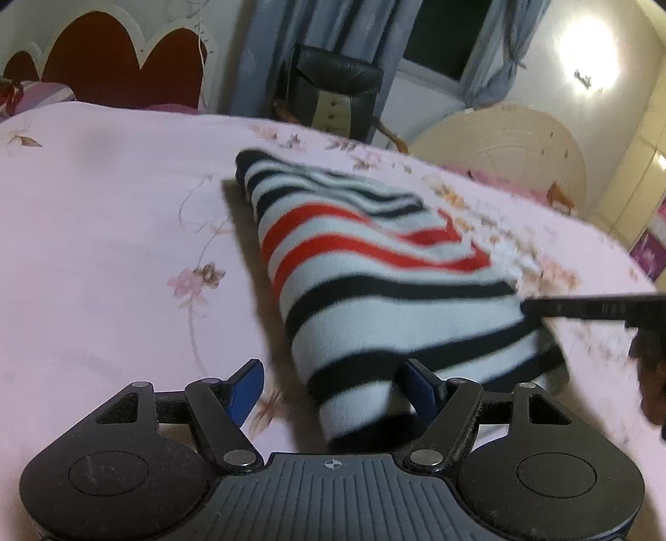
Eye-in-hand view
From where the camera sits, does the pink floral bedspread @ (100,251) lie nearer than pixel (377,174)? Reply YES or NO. YES
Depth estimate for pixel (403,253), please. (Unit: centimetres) 23.6cm
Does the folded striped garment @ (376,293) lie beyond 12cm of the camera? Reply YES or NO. YES
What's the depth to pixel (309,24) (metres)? 1.172m
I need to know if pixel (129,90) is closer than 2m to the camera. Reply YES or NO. YES
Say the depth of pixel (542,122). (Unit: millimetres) 1768mm
